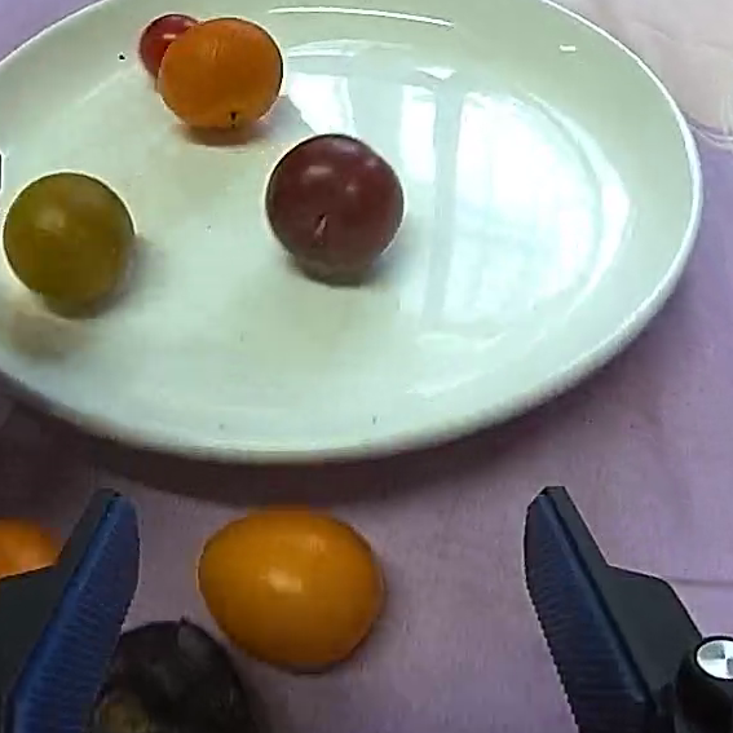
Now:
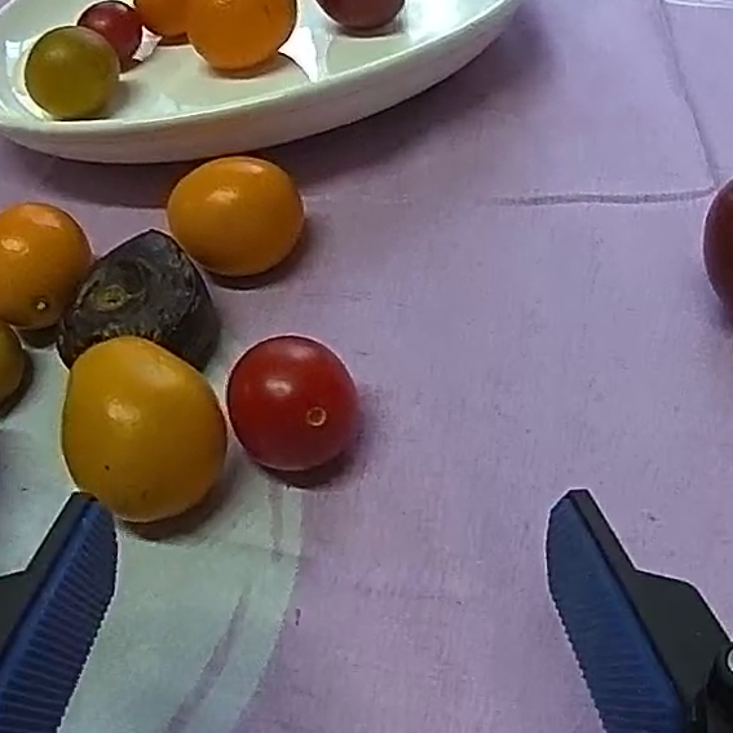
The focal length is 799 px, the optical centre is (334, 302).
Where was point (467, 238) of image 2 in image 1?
hidden
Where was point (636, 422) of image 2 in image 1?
out of view
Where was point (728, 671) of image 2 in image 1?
on the gripper
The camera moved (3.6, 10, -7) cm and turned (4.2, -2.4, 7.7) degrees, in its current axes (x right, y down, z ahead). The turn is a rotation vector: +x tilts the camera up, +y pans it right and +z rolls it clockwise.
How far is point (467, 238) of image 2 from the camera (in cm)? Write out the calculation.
Same point in image 1: hidden, so can't triangulate
Depth ≈ 23.0 cm
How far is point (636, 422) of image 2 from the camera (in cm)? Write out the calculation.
Same point in image 1: out of view, so can't triangulate
Depth ≈ 17.4 cm
